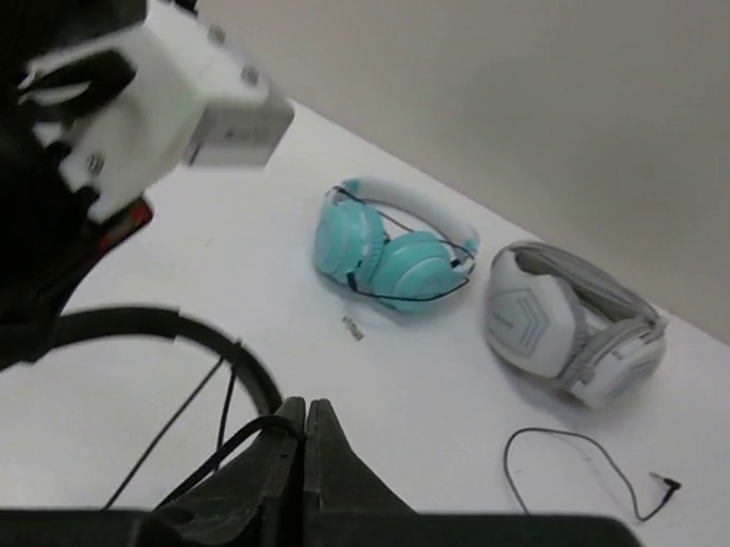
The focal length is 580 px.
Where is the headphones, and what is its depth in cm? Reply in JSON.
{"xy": [419, 268], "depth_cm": 55.2}
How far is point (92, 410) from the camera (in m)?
0.452
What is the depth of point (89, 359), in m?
0.478
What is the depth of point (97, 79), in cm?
17.3
